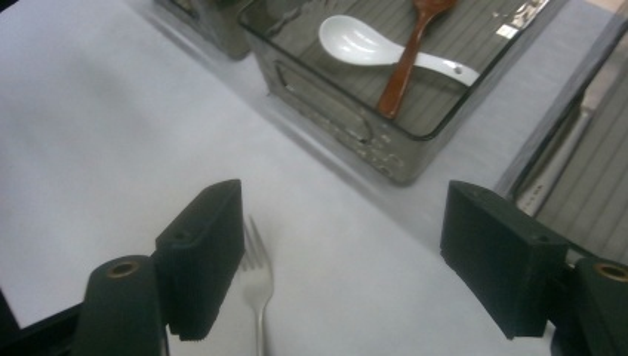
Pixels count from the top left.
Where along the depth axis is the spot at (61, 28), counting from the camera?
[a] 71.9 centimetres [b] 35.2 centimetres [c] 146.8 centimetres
[b]
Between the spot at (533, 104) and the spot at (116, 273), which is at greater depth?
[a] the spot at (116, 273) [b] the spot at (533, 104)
[b]
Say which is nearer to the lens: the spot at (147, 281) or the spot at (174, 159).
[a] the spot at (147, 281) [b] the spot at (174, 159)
[a]
